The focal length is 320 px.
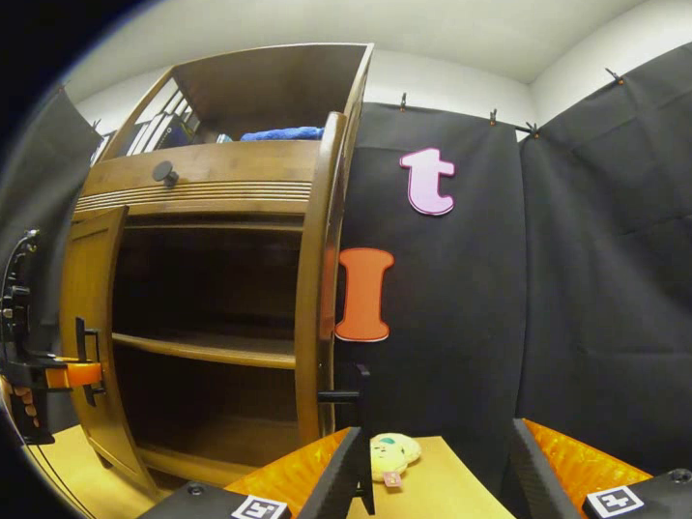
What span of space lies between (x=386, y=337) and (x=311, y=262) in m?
0.822

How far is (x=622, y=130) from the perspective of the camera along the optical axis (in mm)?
605

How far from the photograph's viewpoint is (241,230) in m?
0.476

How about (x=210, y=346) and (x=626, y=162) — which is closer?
(x=210, y=346)

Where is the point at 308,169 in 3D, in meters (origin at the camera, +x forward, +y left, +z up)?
(0.468, 0.064, 0.159)

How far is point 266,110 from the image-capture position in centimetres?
87.8

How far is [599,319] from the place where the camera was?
614mm

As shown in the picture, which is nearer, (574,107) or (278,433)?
(278,433)

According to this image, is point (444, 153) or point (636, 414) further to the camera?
point (444, 153)

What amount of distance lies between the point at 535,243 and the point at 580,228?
193 mm

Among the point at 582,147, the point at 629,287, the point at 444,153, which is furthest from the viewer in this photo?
the point at 444,153

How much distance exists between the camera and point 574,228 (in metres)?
0.776

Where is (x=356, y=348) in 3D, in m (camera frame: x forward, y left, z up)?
(0.927, -0.024, -0.311)

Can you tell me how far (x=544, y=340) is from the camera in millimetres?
789

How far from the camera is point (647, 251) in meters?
0.508

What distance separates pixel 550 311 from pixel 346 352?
668 millimetres

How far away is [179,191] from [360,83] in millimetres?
440

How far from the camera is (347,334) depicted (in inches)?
36.53

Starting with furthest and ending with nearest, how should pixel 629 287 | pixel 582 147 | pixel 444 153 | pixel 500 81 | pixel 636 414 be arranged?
1. pixel 500 81
2. pixel 444 153
3. pixel 582 147
4. pixel 629 287
5. pixel 636 414

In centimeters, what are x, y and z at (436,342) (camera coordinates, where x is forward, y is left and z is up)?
(91.1, -27.9, -29.8)

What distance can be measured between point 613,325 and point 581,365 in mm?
168

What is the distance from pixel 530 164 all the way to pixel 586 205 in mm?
377

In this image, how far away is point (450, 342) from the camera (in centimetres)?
90.5
